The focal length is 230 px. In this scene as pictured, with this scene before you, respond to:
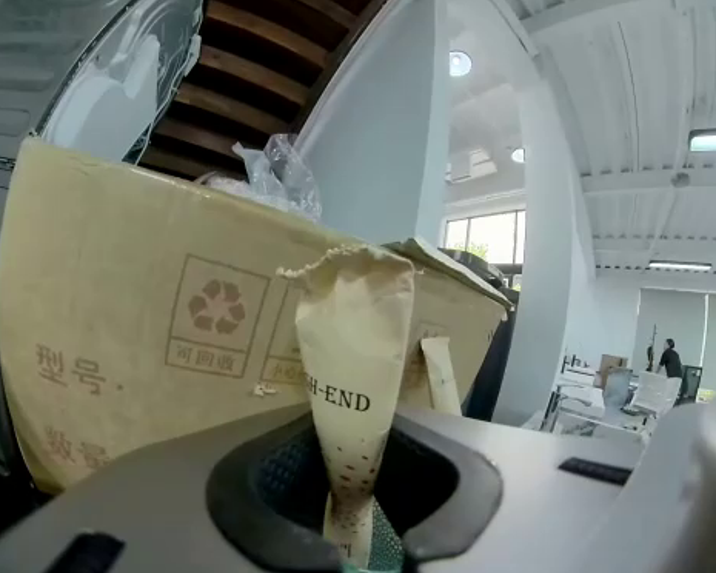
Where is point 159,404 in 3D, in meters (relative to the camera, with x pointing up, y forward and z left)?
(-0.079, 0.113, 0.131)

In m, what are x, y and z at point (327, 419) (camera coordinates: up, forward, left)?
(-0.047, 0.074, 0.010)

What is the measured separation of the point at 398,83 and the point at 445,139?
1.318 feet

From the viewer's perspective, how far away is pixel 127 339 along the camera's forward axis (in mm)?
100

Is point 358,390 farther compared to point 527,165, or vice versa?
point 527,165

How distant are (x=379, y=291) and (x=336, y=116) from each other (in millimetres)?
1579

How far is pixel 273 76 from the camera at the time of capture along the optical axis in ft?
3.611

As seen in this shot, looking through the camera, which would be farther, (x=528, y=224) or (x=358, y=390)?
(x=528, y=224)

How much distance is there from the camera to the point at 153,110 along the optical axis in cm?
46.3

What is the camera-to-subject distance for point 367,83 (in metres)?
1.002

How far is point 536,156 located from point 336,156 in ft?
3.759

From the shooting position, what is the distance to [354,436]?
0.238 ft

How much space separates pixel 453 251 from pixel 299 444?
858 millimetres

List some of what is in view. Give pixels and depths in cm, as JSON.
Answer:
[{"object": "cardboard box", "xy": [137, 330], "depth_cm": 10.3}, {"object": "toothbrush", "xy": [348, 376], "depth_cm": 6.9}]

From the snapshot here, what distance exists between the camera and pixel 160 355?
0.366ft

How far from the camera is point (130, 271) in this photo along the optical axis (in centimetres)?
9.7

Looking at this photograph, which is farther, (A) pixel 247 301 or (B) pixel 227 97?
(B) pixel 227 97

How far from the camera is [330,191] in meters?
1.026
